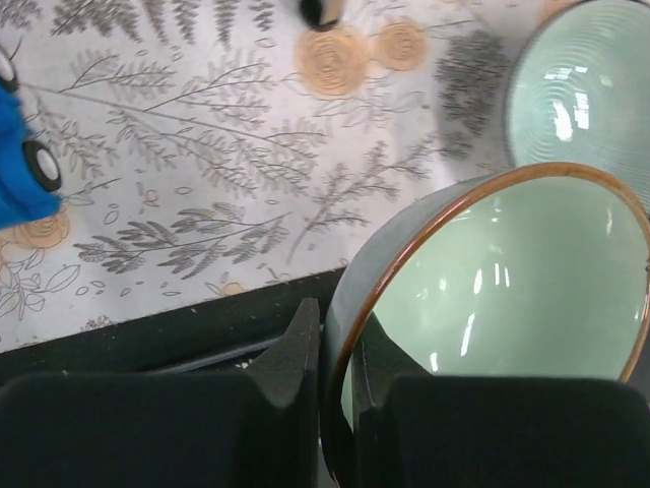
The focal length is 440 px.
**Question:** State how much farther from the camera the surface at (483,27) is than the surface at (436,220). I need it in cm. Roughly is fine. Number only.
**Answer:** 15

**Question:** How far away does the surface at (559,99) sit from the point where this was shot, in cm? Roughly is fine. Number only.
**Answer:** 24

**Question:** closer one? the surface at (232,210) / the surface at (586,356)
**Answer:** surface at (586,356)

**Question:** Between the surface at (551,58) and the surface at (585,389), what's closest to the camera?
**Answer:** surface at (585,389)

